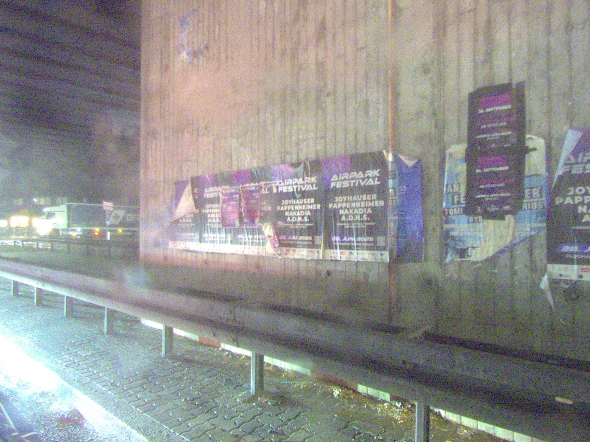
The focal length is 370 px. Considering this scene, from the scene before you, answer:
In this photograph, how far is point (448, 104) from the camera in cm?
252

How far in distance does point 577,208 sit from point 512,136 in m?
0.54

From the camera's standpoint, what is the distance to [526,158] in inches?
88.1

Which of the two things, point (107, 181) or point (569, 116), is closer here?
point (569, 116)

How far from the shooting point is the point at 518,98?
2.24 meters

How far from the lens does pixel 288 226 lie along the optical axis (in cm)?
339

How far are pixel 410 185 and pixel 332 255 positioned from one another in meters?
0.83

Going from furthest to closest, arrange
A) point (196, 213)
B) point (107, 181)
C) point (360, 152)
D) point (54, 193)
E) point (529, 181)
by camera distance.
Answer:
point (54, 193) > point (107, 181) > point (196, 213) > point (360, 152) > point (529, 181)

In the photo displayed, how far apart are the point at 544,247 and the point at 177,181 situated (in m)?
3.75

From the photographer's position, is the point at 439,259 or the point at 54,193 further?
the point at 54,193

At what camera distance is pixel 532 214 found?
2.21 meters

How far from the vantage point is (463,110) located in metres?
2.45

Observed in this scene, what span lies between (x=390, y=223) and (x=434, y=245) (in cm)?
35

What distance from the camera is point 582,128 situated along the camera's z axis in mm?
2064

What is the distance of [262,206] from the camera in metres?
3.59

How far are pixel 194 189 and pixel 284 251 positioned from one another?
58.8 inches

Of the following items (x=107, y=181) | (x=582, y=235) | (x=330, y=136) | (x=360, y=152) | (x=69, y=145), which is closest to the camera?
(x=582, y=235)

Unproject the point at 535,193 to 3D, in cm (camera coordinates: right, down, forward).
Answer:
(141, -16, 218)

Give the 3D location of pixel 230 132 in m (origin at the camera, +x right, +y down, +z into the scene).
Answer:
(-0.68, -0.91, 3.89)

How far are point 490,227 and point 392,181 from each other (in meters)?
0.73

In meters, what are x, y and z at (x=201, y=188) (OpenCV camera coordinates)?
(-1.06, -0.36, 4.16)

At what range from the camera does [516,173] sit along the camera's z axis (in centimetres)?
226

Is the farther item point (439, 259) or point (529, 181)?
point (439, 259)
